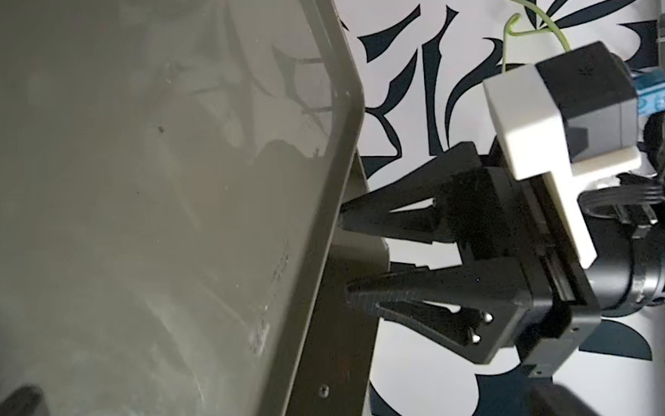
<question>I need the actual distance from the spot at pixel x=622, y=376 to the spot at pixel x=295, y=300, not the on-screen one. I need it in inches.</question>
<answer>29.1 in</answer>
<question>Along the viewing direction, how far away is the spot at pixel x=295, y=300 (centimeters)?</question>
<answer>20.2 cm</answer>
